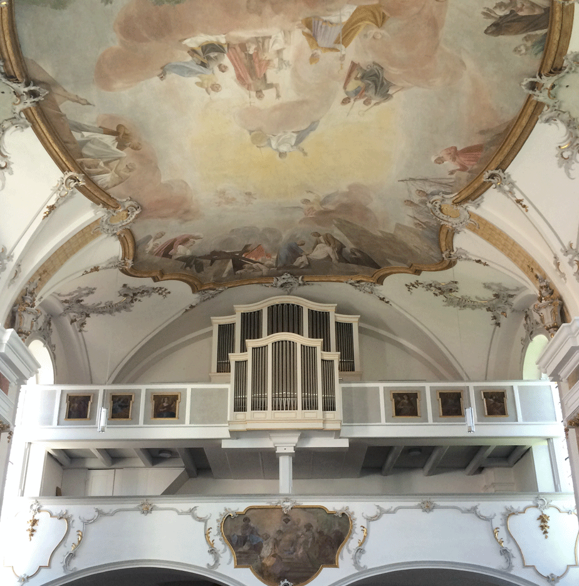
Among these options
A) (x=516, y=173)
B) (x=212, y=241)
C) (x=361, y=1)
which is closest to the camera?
(x=361, y=1)

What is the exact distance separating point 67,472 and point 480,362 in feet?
34.3

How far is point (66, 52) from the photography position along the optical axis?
10787 mm

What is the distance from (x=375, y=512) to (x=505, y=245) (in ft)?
18.5

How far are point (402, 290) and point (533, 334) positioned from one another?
302cm

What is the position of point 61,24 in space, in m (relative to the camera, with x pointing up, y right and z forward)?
(3.67, -3.11, 10.39)

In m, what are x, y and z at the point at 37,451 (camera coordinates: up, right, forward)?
(-3.55, -5.63, 17.07)

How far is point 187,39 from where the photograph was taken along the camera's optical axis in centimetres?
1092

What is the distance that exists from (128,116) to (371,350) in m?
9.73

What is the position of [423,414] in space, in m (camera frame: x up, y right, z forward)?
(-2.60, 2.87, 16.49)

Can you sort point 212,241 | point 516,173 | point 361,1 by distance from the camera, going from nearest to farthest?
1. point 361,1
2. point 516,173
3. point 212,241

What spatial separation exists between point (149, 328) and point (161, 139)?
7.00 m

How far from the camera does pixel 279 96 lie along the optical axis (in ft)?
39.4

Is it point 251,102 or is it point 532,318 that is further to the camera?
point 532,318

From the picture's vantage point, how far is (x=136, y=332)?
1863 centimetres

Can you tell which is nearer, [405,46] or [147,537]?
[405,46]

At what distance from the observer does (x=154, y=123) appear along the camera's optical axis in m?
12.3

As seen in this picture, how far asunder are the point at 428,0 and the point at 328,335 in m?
9.39

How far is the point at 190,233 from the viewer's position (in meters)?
15.7

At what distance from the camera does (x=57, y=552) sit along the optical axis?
572 inches

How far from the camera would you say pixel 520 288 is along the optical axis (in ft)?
53.4

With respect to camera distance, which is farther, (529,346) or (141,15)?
(529,346)

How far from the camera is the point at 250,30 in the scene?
10.9m
